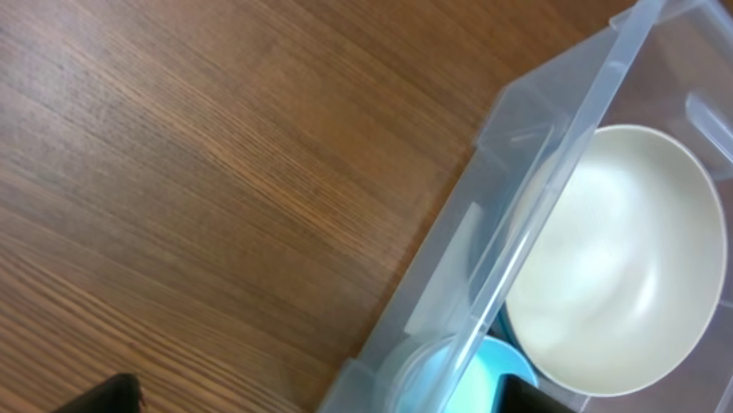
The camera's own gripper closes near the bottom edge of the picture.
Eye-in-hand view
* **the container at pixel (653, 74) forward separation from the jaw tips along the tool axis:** 24.2 centimetres
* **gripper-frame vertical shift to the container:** 4.6 centimetres up
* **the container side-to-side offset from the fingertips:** 22.8 centimetres right
